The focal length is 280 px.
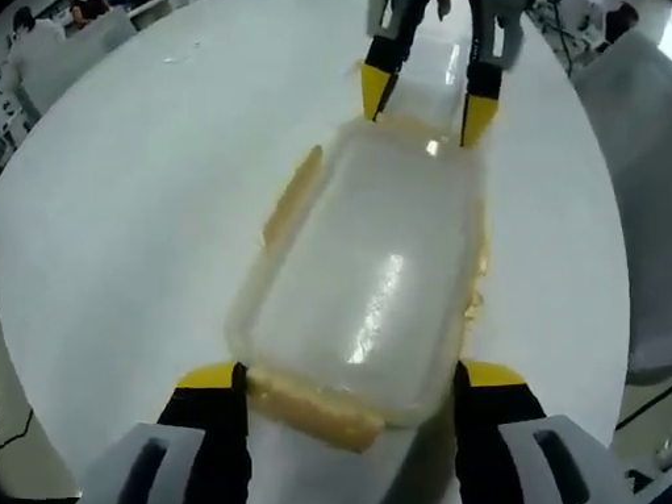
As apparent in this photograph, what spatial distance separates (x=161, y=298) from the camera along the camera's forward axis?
14.5 cm

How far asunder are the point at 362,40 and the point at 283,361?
359 millimetres

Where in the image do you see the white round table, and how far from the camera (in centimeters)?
(130,195), 18.3 centimeters

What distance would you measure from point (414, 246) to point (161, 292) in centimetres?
15.5

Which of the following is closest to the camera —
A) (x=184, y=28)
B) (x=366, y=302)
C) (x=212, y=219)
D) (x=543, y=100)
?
(x=366, y=302)

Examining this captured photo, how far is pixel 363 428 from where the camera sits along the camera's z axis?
10.6 centimetres

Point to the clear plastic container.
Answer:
(374, 274)

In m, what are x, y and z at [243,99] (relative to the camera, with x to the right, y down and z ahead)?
(-0.089, -0.142, 0.226)

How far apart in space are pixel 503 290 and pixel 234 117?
24.3cm

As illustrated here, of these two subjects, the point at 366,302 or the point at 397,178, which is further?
the point at 397,178

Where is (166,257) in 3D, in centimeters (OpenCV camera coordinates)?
(-11.0, 0.5, 15.7)

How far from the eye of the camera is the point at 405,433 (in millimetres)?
110

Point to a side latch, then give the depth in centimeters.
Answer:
[292,192], 17.0 centimeters

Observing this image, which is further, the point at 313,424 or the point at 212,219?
the point at 212,219

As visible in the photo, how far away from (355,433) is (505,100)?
1.013 feet

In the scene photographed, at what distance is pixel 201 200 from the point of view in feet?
0.571

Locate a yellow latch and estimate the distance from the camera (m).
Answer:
[312,408], 0.111 m

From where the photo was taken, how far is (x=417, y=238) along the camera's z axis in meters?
0.154

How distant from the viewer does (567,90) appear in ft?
0.797

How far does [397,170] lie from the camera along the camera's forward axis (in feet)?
0.578

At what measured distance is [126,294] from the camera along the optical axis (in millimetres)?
146
